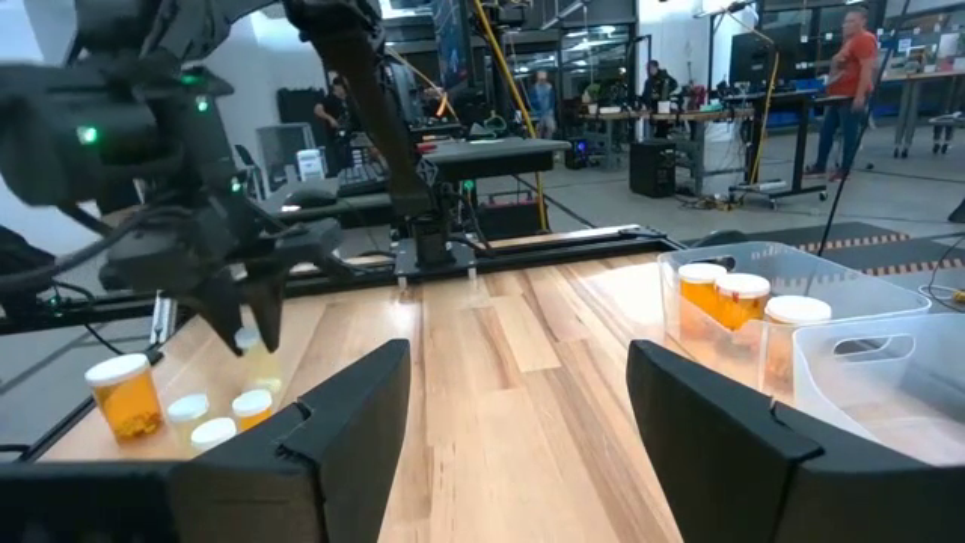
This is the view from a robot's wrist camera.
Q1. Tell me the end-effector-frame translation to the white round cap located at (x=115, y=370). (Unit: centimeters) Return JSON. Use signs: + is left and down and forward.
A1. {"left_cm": 32.4, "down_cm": 16.6, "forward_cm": 26.0}

